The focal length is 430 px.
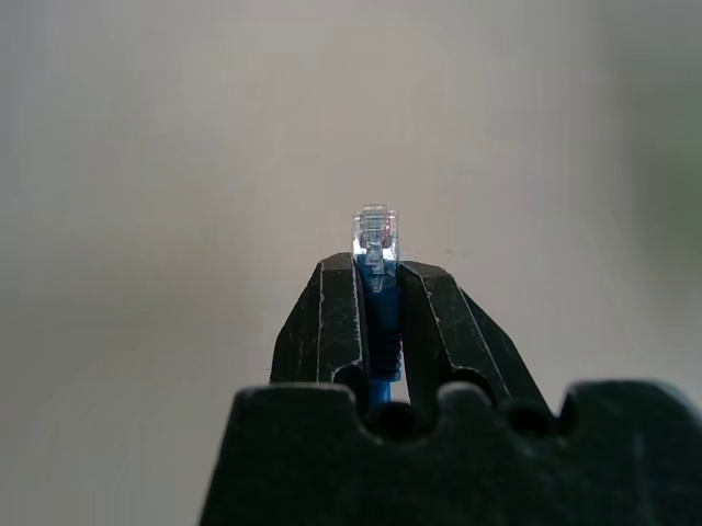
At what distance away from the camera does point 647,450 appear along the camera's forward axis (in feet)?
0.163

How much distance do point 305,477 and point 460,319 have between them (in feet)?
0.117

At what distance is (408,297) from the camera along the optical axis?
0.088 meters

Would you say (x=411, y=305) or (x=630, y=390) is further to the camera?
(x=411, y=305)

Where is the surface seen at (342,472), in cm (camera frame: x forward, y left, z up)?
(4.8, 0.0, -2.4)

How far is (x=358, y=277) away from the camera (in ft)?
0.291

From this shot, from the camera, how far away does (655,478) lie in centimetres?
4.7

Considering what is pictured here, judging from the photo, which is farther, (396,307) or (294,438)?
(396,307)

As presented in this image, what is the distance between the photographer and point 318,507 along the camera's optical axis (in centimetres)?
4.5

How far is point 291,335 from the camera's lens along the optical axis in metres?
0.071

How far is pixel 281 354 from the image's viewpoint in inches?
2.71

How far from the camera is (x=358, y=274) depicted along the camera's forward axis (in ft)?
0.301

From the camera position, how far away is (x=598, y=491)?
1.82 inches

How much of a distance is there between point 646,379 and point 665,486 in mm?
103

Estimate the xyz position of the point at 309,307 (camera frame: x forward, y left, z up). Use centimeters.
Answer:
(7.4, 0.6, -0.8)

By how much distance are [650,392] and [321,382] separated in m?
0.044

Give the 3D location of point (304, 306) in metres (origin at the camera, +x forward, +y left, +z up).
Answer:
(0.076, 0.007, -0.008)

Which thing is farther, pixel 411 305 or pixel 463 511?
pixel 411 305
